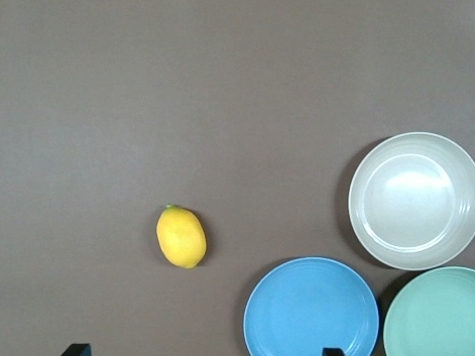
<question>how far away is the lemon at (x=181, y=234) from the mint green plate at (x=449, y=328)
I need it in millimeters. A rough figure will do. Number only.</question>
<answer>427</answer>
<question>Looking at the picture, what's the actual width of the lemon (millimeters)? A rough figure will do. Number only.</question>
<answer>60</answer>
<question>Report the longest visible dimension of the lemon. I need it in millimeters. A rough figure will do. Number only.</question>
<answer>90</answer>
